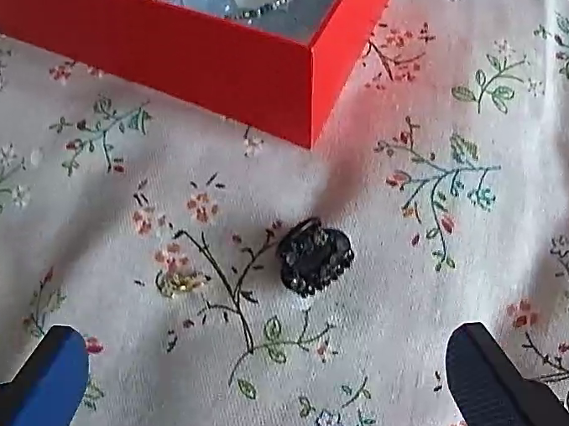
(1) Guess how far the red box is from the lens. (Unit: centimetres) Tell me briefly.
Solution: 16.2 centimetres or so.
(2) Looking at the black hair clip at [315, 255], how wide is it, in centimetres? Tell me briefly.
Solution: Something like 2.3 centimetres.
